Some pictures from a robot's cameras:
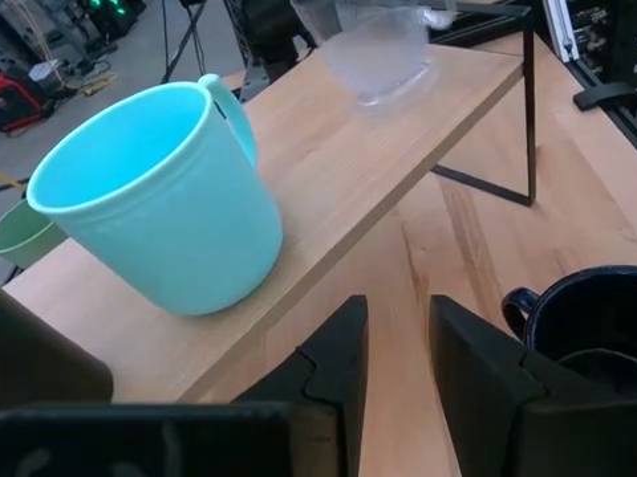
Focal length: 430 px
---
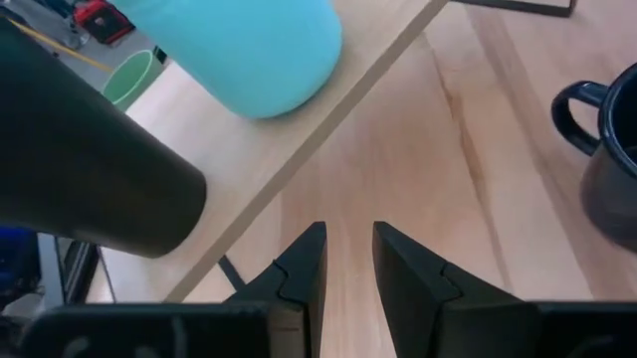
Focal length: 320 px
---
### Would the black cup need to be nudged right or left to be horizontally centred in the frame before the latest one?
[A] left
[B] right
[A]

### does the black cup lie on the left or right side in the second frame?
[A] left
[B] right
[A]

